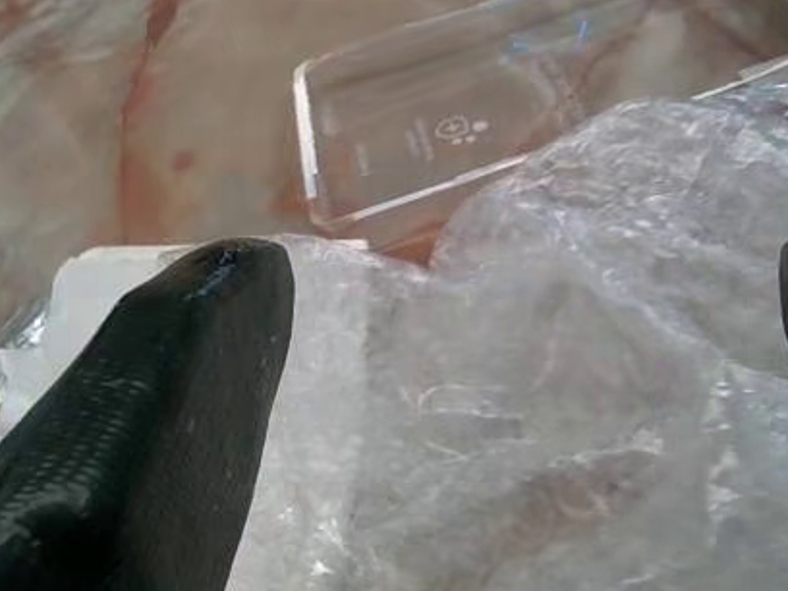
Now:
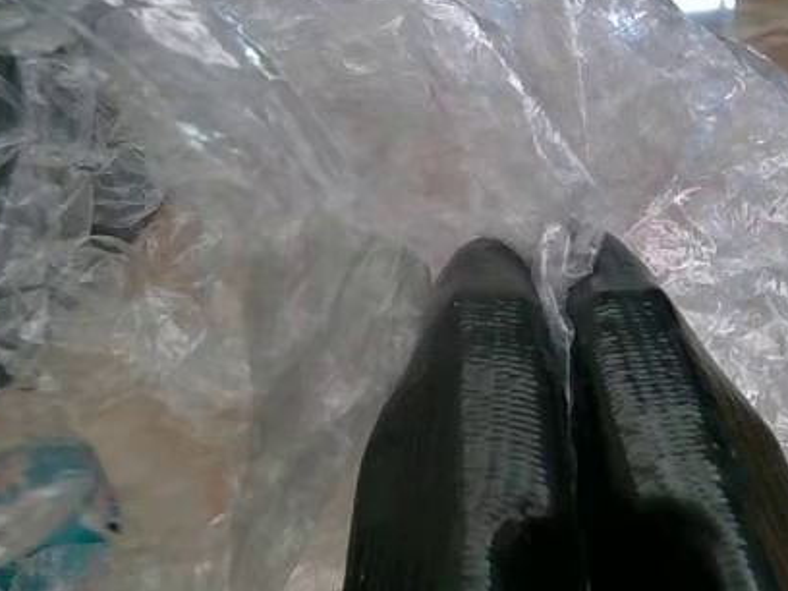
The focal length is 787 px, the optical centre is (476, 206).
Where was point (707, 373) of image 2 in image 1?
on the gripper
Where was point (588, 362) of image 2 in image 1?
on the gripper
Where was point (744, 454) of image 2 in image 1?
on the gripper
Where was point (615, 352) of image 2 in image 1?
on the gripper
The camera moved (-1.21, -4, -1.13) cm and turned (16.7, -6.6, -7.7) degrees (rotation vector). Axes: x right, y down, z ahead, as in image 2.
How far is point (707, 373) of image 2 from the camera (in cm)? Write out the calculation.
Match in image 1: it moves with the camera, so can't triangulate
Estimated depth ≈ 6.6 cm
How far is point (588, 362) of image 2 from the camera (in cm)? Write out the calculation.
Match in image 1: it moves with the camera, so can't triangulate
Estimated depth ≈ 7.0 cm
